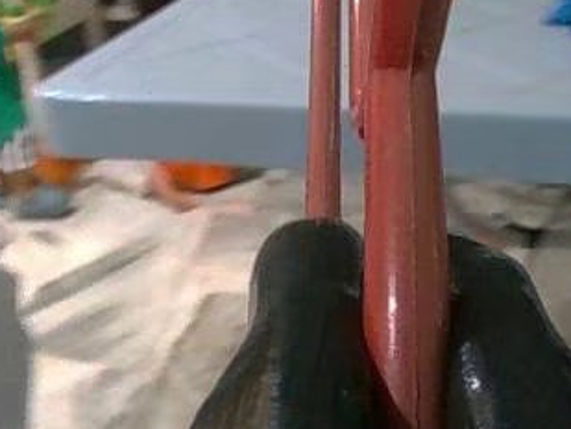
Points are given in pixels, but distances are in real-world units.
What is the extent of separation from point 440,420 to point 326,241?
0.076 feet

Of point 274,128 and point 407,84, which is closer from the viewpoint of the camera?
point 407,84

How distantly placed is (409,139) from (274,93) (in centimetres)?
38.5

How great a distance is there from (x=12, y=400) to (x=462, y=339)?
616 mm

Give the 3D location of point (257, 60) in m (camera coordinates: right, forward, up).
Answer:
(-0.018, 0.524, 0.107)

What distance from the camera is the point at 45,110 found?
0.477 metres

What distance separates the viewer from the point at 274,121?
17.49 inches

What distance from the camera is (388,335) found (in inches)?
2.62

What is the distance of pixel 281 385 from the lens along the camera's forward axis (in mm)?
61

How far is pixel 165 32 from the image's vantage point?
0.607 meters

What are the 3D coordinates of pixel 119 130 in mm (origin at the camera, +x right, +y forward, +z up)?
(-101, 470, 52)

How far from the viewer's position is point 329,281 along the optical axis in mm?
73

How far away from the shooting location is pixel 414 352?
66mm

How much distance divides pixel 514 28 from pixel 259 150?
0.783 feet

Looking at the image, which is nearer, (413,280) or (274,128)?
(413,280)

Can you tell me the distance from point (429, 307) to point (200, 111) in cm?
39.7

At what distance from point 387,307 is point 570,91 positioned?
41.0 centimetres

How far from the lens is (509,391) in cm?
5.9

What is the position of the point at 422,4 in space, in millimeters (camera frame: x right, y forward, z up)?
(14, 78, 22)

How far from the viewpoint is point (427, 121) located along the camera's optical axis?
7.8 cm
